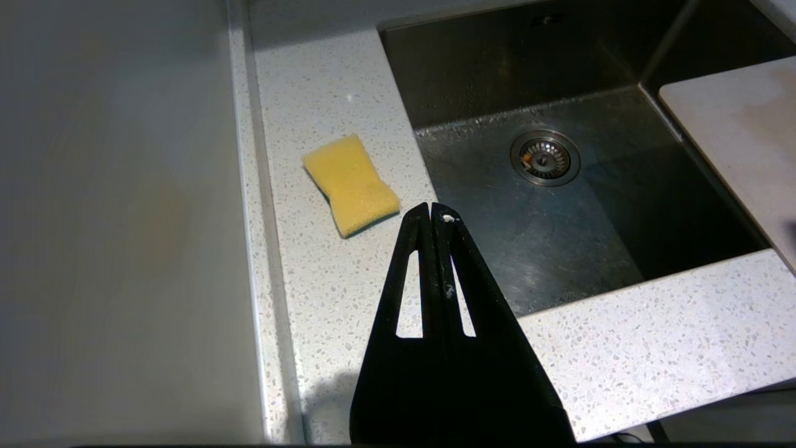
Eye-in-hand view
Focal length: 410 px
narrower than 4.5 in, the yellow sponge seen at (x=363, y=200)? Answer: yes
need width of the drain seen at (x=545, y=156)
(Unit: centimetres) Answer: About 11.3 cm.
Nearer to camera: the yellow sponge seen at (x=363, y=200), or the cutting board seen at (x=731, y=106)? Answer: Closer: the yellow sponge
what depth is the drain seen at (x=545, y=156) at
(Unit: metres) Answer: The camera is 0.657 m from the drain seen at (x=545, y=156).
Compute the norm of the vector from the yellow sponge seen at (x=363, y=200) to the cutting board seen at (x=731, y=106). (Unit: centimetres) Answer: About 38.8 cm.
